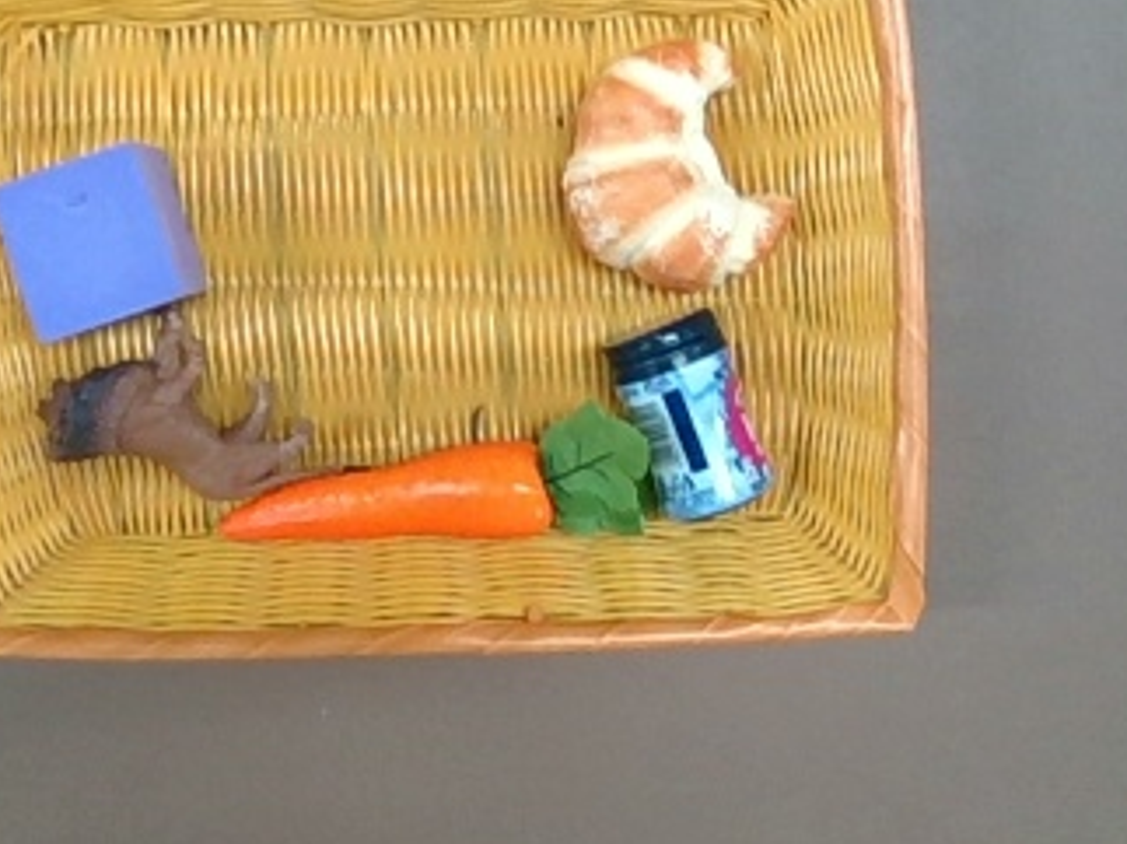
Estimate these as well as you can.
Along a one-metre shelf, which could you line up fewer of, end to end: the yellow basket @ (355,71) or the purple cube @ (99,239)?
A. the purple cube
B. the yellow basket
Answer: B
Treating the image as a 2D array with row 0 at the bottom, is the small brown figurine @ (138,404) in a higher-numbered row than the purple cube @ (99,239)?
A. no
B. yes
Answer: A
